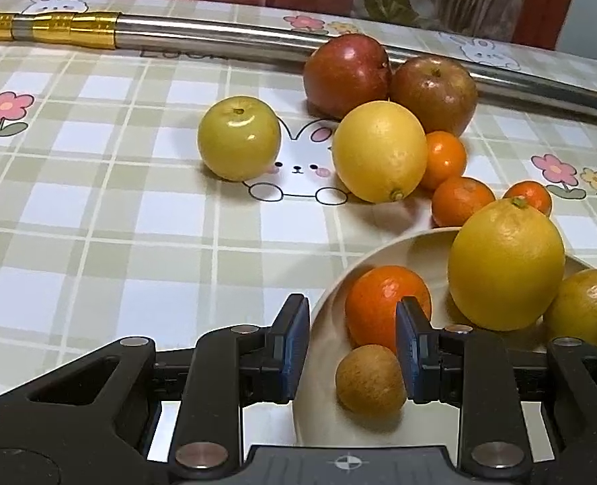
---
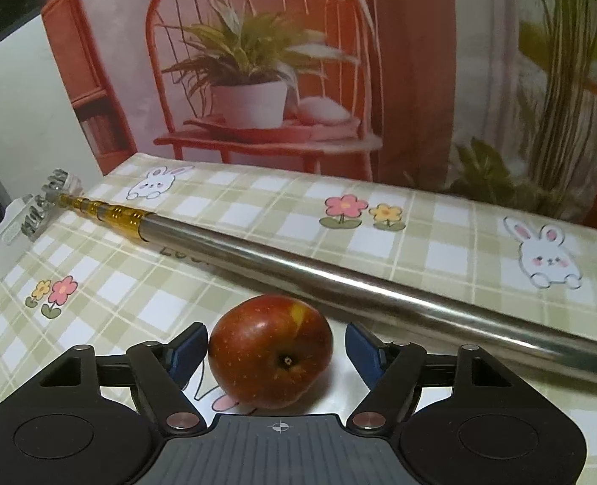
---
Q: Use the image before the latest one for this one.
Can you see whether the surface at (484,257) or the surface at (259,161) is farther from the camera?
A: surface at (259,161)
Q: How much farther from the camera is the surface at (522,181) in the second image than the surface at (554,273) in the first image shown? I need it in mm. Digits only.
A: 220
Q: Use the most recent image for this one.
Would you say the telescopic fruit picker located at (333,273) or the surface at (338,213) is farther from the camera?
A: surface at (338,213)
